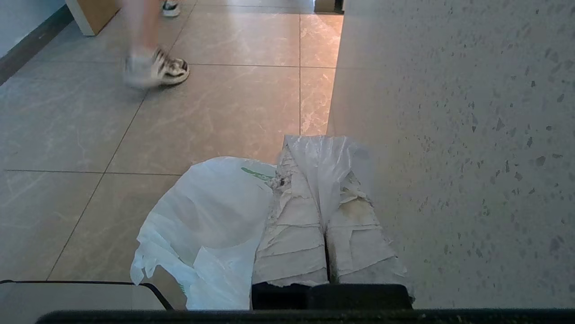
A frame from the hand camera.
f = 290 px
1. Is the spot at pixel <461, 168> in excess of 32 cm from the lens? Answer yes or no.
no
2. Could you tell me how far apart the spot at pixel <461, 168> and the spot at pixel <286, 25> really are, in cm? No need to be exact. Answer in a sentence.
The actual distance between the spot at pixel <461, 168> and the spot at pixel <286, 25> is close to 160 cm.
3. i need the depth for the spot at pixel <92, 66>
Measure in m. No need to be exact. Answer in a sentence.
The spot at pixel <92, 66> has a depth from the camera of 1.29 m.
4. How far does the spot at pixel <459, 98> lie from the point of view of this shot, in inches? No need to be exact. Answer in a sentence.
Looking through the camera, the spot at pixel <459, 98> is about 6 in away.
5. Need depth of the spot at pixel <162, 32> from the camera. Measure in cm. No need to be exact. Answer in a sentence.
In camera coordinates, the spot at pixel <162, 32> has a depth of 147 cm.
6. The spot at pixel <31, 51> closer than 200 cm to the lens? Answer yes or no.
yes
